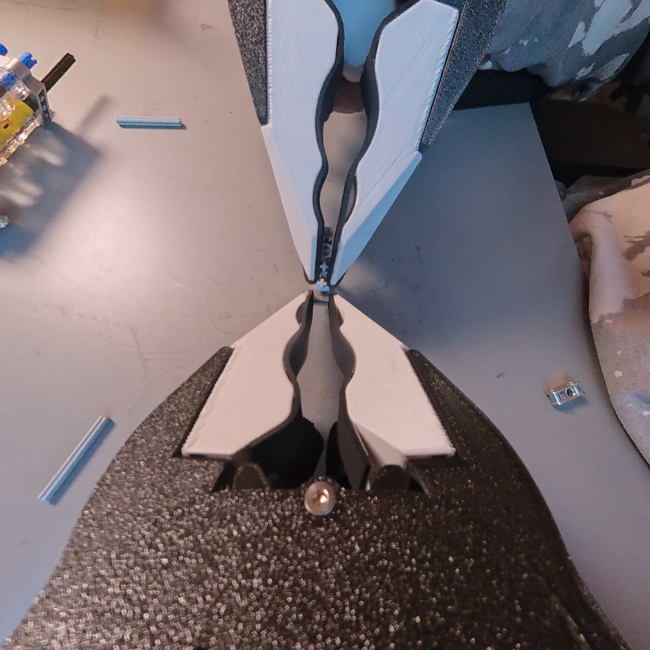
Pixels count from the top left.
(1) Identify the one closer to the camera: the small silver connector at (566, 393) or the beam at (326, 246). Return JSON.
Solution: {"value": "beam"}
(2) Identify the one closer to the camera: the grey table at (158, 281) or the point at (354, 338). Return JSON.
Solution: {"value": "point at (354, 338)"}
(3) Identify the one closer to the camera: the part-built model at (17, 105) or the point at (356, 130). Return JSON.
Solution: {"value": "part-built model at (17, 105)"}
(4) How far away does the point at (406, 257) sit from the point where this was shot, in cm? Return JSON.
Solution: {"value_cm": 18.8}
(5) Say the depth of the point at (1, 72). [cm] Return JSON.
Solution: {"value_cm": 13.6}
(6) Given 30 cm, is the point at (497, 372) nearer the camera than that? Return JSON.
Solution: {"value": true}
